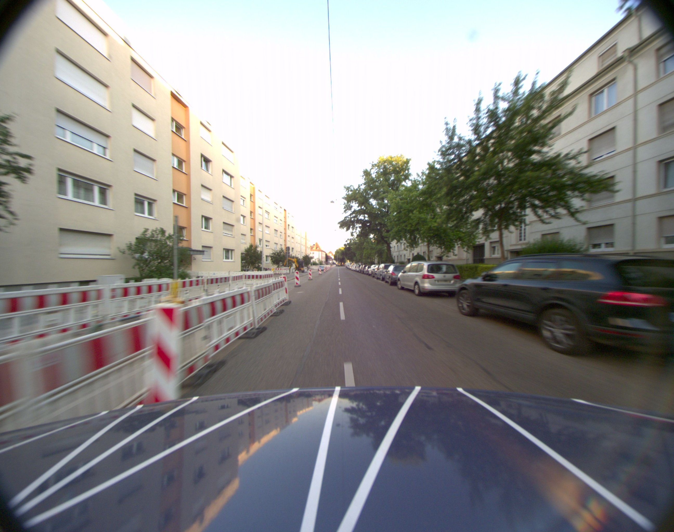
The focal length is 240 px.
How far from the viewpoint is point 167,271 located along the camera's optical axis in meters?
13.7

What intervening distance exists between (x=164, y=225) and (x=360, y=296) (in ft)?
49.6

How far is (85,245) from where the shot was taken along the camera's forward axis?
12173 millimetres

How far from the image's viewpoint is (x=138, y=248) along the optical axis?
1344 centimetres

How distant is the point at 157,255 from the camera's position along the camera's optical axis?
1336cm

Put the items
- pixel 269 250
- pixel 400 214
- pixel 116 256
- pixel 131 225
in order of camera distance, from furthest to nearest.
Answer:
pixel 269 250 → pixel 400 214 → pixel 131 225 → pixel 116 256

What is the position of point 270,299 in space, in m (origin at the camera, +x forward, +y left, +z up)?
(7.54, 2.15, -0.99)

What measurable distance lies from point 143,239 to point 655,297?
18553 millimetres

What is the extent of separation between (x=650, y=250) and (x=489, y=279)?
1521cm

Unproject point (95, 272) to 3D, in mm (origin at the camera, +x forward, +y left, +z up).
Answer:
(12472, 12777, -186)

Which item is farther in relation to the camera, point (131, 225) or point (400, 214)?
point (400, 214)

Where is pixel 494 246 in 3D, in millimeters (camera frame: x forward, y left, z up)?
(26650, -17611, 2458)

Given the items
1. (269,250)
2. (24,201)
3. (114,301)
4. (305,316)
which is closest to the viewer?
(114,301)

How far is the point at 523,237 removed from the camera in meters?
22.4

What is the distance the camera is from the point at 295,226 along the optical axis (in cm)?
6415

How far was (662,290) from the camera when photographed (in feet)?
10.6

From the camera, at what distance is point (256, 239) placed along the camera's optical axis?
39.0 m

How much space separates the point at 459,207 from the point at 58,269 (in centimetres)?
1967

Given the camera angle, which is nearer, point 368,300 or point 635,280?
point 635,280

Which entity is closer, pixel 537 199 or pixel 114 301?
pixel 114 301

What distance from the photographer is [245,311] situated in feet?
17.6

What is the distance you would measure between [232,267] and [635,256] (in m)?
31.6

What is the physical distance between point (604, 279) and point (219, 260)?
25907 mm
